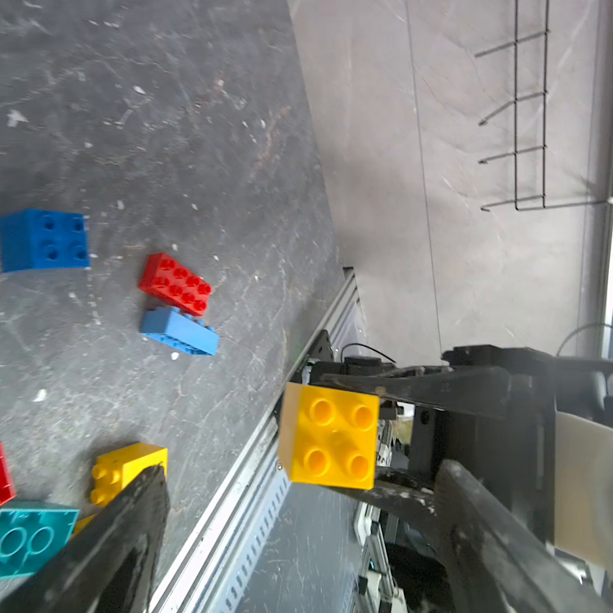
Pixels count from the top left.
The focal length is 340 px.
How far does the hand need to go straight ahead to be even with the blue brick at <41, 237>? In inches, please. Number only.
5.1
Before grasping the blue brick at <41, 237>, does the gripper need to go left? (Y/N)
Y.
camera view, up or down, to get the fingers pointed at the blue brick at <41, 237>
up
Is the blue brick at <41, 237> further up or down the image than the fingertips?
Up.
